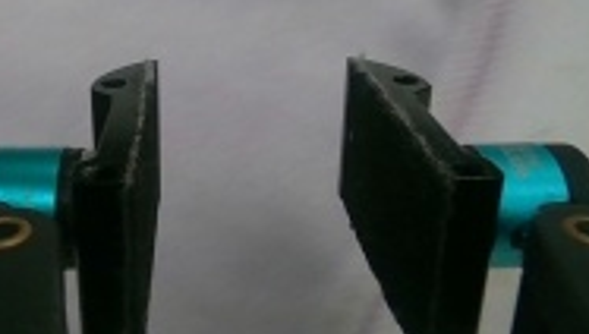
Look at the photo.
[request] Depth to the spot at pixel (168, 215), please. Answer in inches. Just the number.
[reply] 6.0
[request] the camera and the spot at pixel (281, 89) less than 2.8in apart?
[reply] no
[request] Where along the depth axis is the spot at pixel (518, 45), counting from the camera? Answer in inches. Just the number.
[reply] 7.0
[request] What distance is there between the spot at pixel (294, 165) and the spot at pixel (281, 89)? Answer in inches. Just the number.
[reply] 0.8
[request] From where this photo was taken, how far away is the spot at pixel (294, 319)? Answer in inches. Just the number.
[reply] 5.6
[request] Estimate, in the real 3D scene, the distance from the spot at pixel (518, 45) to the spot at pixel (196, 307). Answer in inches. Just the number.
[reply] 4.0
